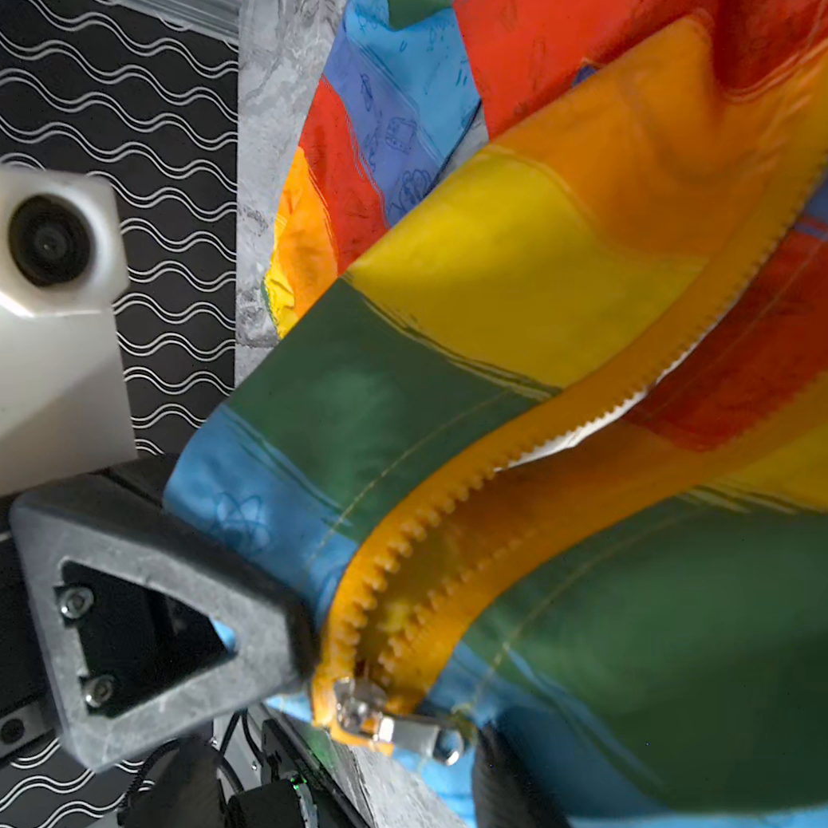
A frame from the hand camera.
Before grasping the zipper slider near x=426, y=735, should you move the gripper right? (yes/no)
Yes
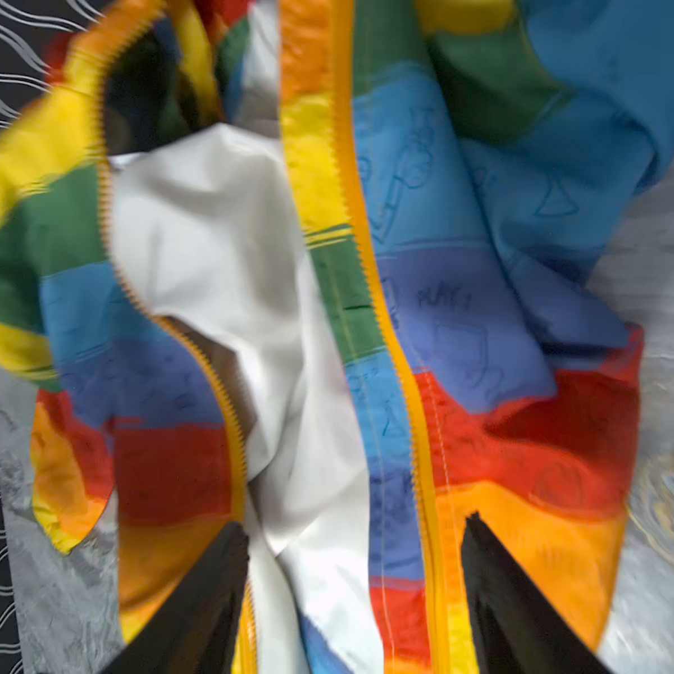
Before grasping the zipper near x=139, y=24, should you move the gripper right? (yes/no)
No
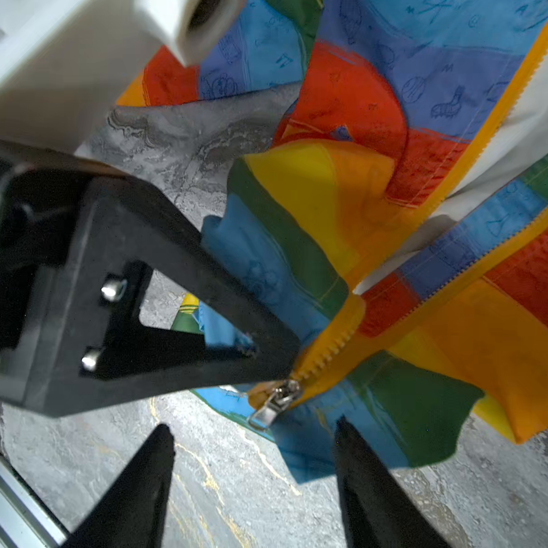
Before grasping the zipper slider near x=288, y=391, should you move the gripper right? (yes/no)
Yes
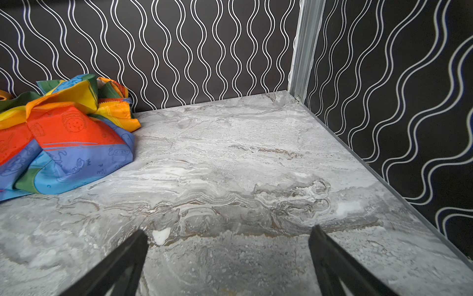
Before grasping the fabric near x=68, y=140, should you move the gripper right? (yes/no)
No
